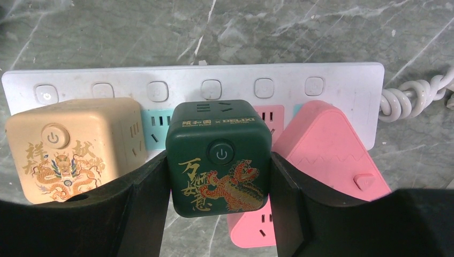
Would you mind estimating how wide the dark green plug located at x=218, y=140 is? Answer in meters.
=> Approximately 0.054 meters
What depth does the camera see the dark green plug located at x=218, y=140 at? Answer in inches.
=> Approximately 4.7 inches
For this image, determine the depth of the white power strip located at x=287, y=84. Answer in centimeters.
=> Approximately 18.8 centimeters
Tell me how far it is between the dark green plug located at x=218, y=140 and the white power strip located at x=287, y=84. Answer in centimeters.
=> Approximately 9.5 centimeters
